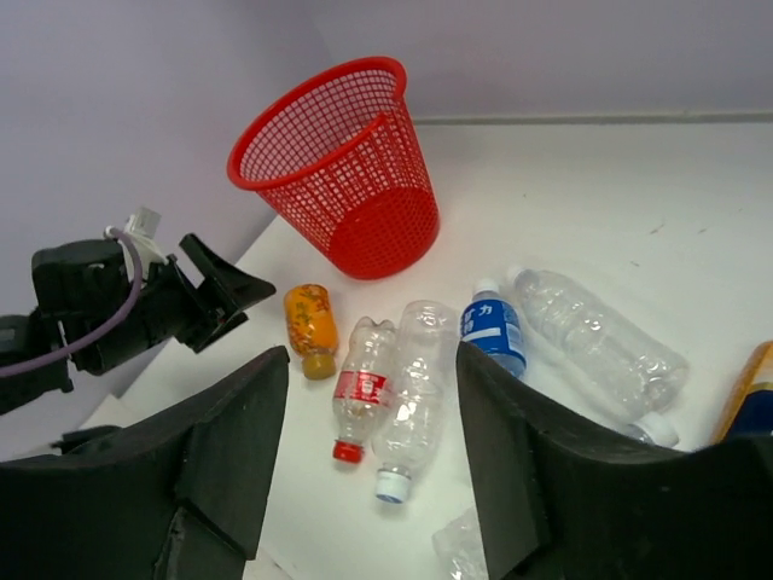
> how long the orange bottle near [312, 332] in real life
121mm.
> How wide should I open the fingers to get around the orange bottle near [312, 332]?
60mm.
